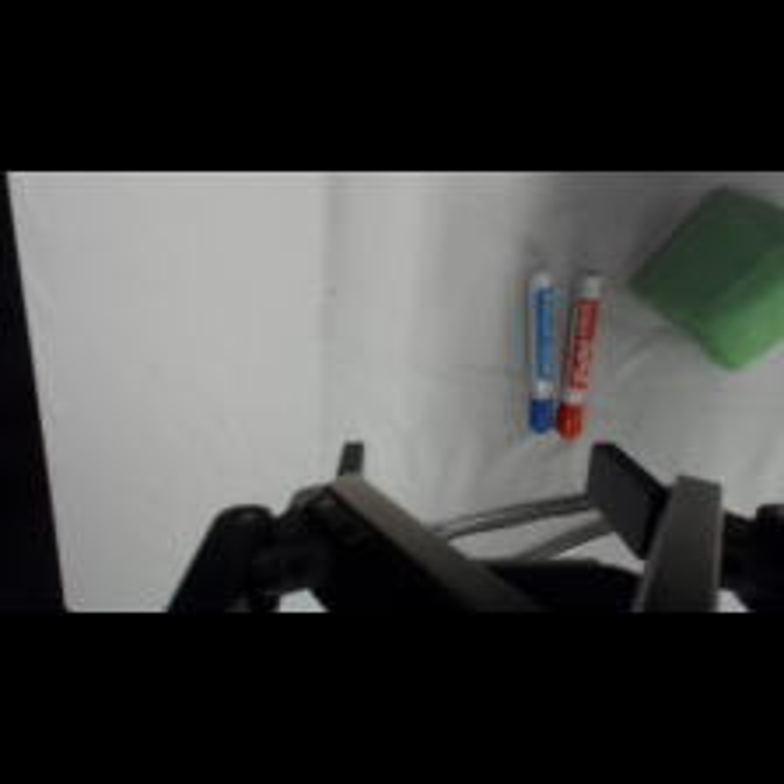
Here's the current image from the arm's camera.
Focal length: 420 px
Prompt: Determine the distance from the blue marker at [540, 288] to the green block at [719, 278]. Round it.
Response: 0.11 m

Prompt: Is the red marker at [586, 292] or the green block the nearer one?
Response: The green block

